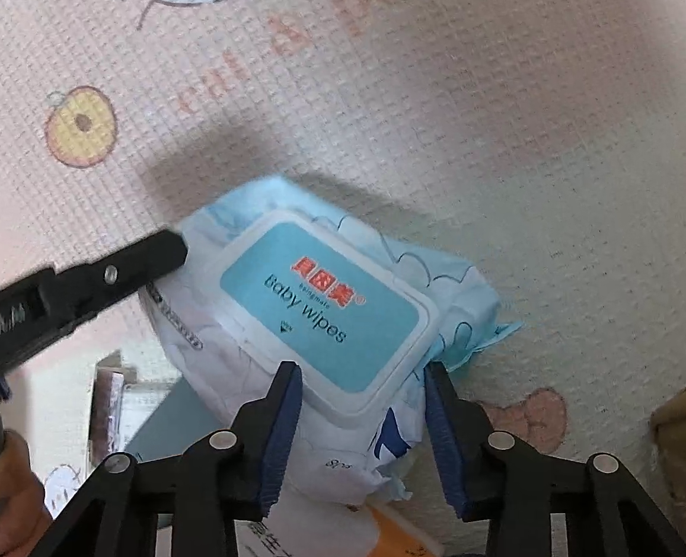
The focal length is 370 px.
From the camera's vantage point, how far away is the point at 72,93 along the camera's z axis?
16.7cm

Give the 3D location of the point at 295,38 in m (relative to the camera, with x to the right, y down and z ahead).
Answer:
(-0.027, -0.130, 0.165)

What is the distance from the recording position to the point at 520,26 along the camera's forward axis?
0.150 meters

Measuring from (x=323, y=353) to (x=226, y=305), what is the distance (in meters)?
0.045

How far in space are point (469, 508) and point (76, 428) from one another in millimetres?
323

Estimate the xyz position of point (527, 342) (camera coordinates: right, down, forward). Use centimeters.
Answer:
(8.0, 2.8, 14.3)

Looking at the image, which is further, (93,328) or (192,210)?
(93,328)

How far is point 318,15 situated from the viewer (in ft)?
0.514

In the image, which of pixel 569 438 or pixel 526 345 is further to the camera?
pixel 526 345

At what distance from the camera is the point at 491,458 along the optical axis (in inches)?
2.72

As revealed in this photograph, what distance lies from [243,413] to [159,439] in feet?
0.354

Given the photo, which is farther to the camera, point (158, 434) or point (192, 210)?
point (192, 210)

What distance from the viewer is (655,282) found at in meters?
0.123

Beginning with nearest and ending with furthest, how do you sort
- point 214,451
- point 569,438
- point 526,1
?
point 214,451, point 569,438, point 526,1

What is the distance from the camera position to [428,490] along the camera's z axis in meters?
0.135

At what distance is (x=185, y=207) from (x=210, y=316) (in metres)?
0.111

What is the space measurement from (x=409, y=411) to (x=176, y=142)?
0.644 feet

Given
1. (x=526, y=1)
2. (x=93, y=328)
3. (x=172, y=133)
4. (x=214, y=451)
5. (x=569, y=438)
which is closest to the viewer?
(x=214, y=451)

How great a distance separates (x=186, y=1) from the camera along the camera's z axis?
145 mm

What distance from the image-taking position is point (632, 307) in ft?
0.411

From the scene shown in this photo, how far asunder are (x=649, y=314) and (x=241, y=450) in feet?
0.554

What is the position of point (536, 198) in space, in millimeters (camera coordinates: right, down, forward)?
(101, -42, 168)

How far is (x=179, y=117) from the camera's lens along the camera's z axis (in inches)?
7.40
